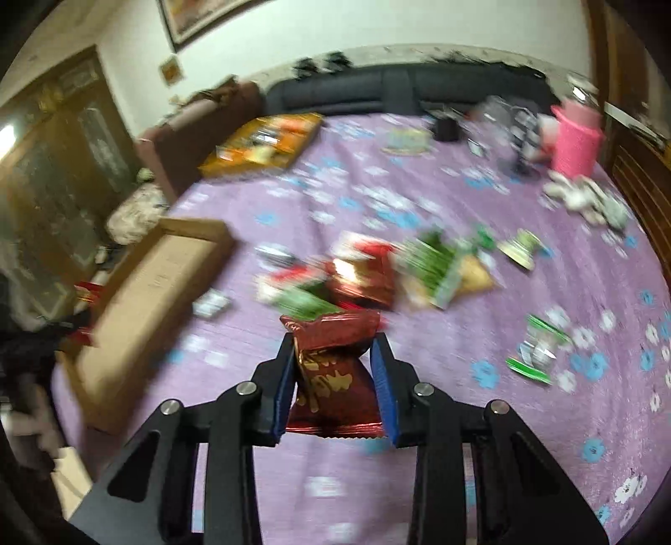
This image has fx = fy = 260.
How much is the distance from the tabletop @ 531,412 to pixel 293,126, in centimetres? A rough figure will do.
67 cm
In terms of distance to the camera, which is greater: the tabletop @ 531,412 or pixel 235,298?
pixel 235,298
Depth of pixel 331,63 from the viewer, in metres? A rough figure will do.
1.14 m
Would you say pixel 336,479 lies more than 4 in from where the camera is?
yes
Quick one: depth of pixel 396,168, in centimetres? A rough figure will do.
36 cm
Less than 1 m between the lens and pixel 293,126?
yes
